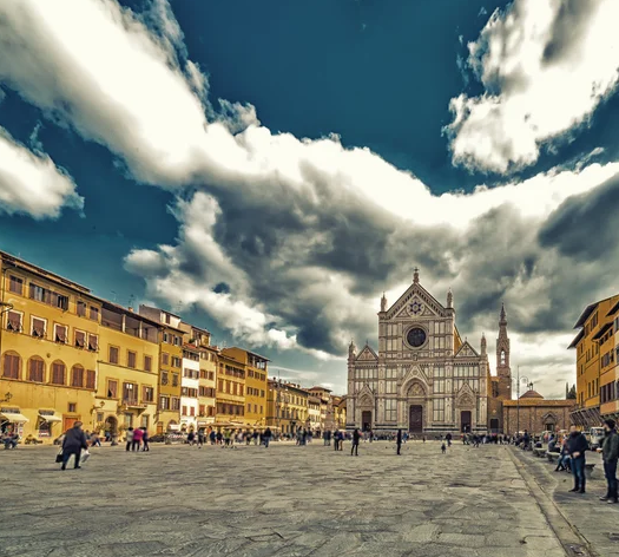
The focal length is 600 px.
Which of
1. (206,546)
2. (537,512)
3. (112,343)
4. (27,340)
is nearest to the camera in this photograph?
(206,546)

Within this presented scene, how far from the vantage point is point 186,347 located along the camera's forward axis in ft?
192

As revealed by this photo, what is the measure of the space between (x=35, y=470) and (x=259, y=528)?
505 inches

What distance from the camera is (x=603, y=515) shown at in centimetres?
1051

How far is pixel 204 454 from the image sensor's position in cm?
3150

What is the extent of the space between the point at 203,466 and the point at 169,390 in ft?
113

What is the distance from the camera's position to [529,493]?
1406cm

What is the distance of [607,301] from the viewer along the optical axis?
173ft

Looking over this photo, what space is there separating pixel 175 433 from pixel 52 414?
16.0 metres

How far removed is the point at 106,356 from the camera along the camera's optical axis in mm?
45382

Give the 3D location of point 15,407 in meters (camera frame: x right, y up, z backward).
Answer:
(-17.23, -7.59, -35.21)

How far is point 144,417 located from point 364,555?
46837mm

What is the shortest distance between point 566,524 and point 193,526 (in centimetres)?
600

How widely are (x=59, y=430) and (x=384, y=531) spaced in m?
35.8

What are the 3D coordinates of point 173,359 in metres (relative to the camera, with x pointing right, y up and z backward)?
(-12.72, -7.60, -56.06)

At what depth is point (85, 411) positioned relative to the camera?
4197 centimetres

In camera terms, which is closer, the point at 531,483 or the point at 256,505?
the point at 256,505

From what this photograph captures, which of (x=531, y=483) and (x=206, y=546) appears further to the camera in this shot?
(x=531, y=483)

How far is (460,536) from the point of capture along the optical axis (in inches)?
318

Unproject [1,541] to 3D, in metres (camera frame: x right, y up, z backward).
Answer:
(-3.80, -3.25, -7.40)

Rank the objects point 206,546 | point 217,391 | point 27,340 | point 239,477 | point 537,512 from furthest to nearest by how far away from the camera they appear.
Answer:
1. point 217,391
2. point 27,340
3. point 239,477
4. point 537,512
5. point 206,546

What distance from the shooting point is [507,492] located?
14.1 metres

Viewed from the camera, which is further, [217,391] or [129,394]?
[217,391]
